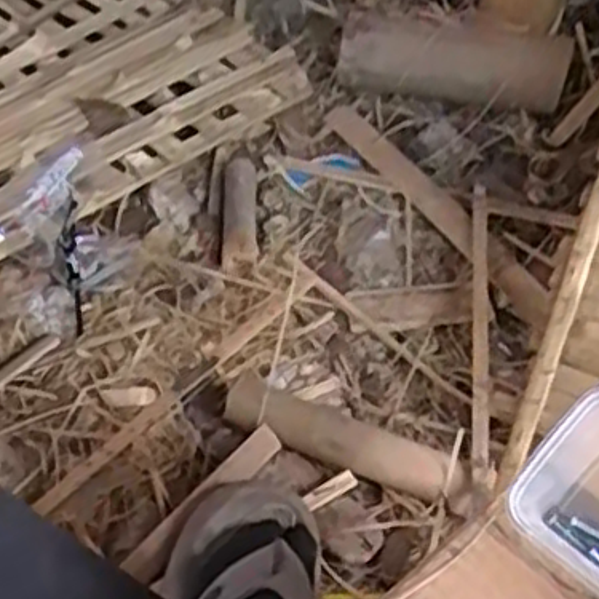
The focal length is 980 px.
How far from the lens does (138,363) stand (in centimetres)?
91.1

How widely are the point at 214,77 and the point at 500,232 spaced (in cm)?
40.6

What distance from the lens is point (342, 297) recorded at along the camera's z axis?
1026 mm

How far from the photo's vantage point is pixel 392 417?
0.932m

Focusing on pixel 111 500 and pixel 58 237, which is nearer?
pixel 111 500

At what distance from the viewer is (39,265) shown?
0.992 m

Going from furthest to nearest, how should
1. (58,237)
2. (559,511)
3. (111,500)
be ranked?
(58,237)
(111,500)
(559,511)

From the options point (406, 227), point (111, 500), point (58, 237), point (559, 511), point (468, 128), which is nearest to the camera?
point (559, 511)

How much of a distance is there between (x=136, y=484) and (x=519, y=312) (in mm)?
439

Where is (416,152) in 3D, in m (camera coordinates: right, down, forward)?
(0.133, -0.168, 1.168)

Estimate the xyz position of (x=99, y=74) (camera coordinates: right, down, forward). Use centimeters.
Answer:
(-24.3, -27.2, 119.6)

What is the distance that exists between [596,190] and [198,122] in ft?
1.586

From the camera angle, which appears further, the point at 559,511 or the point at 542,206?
the point at 542,206

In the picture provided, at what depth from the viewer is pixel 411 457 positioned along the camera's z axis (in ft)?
2.832

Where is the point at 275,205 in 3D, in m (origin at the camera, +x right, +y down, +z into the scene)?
(-0.028, -0.104, 1.107)

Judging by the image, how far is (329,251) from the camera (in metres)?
1.054

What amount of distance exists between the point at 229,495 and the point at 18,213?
0.380m

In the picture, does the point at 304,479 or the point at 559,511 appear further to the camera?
the point at 304,479

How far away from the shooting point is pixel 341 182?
112.9 centimetres

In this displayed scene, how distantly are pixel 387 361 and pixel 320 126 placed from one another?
363mm

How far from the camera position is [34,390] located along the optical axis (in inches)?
34.90

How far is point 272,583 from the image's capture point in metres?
0.716

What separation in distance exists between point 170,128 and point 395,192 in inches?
10.59
